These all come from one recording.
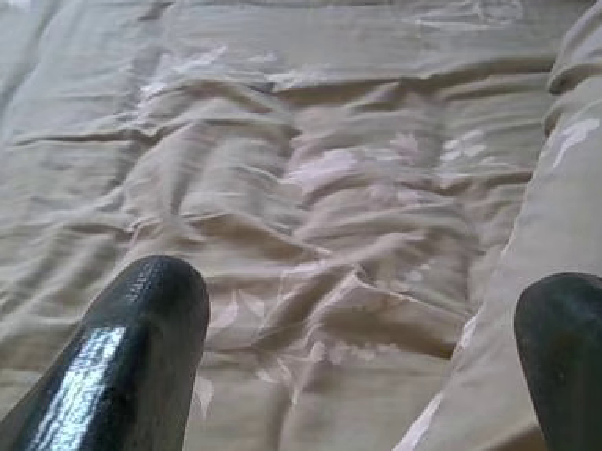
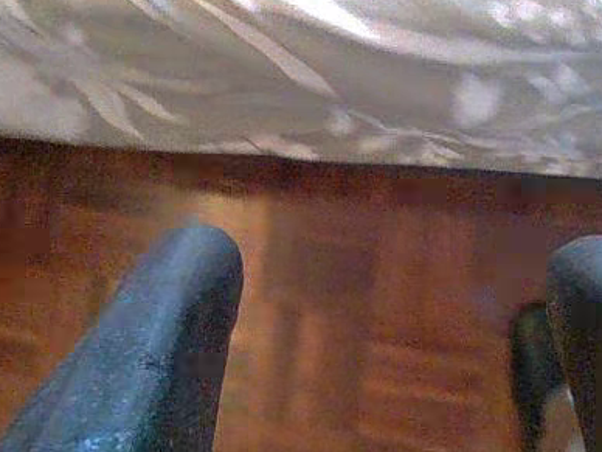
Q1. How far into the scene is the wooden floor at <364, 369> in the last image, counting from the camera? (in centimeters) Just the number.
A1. 68.4

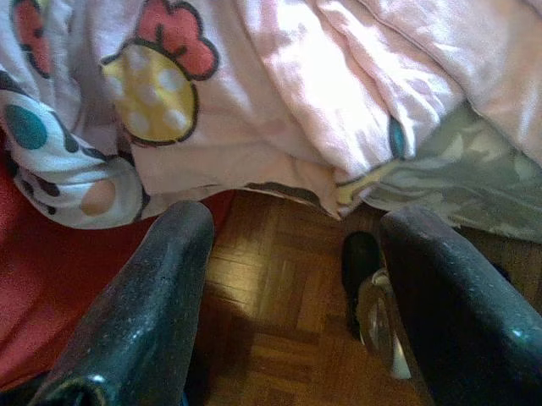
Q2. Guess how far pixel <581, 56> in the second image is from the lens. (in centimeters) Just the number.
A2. 30.1

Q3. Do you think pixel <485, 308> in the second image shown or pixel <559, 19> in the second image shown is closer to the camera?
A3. pixel <559, 19> in the second image shown

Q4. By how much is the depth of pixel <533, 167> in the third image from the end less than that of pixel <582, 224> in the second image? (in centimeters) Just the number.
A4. 16.0

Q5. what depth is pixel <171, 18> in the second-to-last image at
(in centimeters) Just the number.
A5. 32.4

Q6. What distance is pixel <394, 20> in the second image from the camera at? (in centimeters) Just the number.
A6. 29.7

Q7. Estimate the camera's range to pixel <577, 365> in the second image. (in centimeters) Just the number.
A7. 9.1

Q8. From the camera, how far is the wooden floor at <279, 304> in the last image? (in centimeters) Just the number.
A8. 65.4

